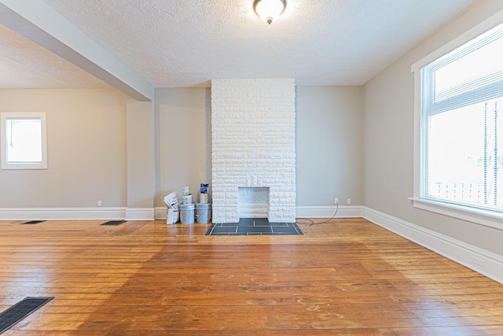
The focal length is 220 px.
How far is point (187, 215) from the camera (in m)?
4.043
